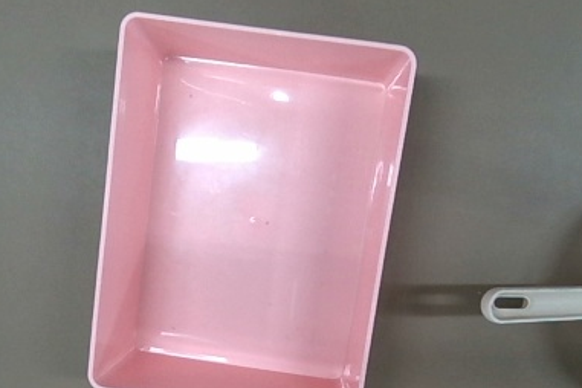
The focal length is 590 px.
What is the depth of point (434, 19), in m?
0.570
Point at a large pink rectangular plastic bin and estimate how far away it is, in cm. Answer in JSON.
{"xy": [257, 139], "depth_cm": 58.8}
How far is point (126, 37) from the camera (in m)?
0.486
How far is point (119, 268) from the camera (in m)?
0.551
